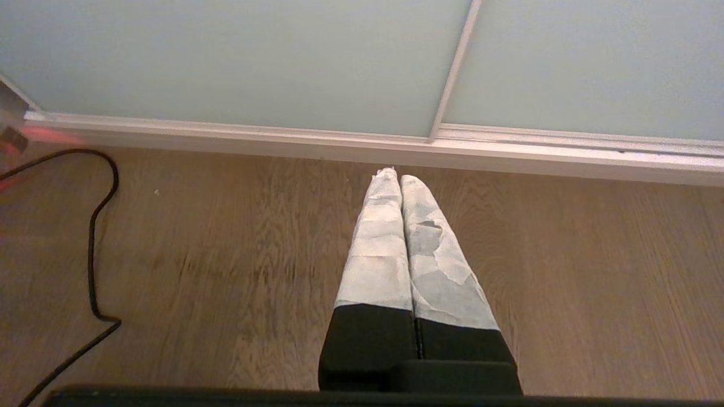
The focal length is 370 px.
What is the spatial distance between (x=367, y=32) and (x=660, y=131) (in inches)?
24.89

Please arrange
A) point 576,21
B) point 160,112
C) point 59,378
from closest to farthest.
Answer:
point 576,21 < point 59,378 < point 160,112

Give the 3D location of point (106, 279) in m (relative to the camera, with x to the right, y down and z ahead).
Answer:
(-0.498, 0.144, 0.700)

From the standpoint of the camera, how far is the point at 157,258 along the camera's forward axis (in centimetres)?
72.4

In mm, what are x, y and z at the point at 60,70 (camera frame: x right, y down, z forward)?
(-546, -243, 650)

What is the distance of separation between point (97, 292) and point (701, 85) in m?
1.145

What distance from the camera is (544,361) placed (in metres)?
0.692

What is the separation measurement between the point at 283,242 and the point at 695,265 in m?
0.899

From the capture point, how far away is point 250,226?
2.499 ft

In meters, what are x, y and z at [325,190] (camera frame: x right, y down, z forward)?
(-0.085, -0.033, 0.806)

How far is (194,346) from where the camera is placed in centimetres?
65.9

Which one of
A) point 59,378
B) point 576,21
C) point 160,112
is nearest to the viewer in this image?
point 576,21

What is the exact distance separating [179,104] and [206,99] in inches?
2.70

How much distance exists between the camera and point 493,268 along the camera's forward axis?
2.495 feet

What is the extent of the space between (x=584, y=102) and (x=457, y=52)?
10.62 inches

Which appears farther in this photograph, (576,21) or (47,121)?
(47,121)

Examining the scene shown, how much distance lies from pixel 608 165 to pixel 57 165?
4.023 feet

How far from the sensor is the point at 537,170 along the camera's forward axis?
84.2 cm

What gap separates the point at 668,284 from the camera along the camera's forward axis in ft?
2.535

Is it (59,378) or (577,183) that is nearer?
(59,378)

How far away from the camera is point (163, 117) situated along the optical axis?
30.15 inches

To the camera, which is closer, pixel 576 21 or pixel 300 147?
pixel 576 21

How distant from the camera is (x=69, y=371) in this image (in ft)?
2.070
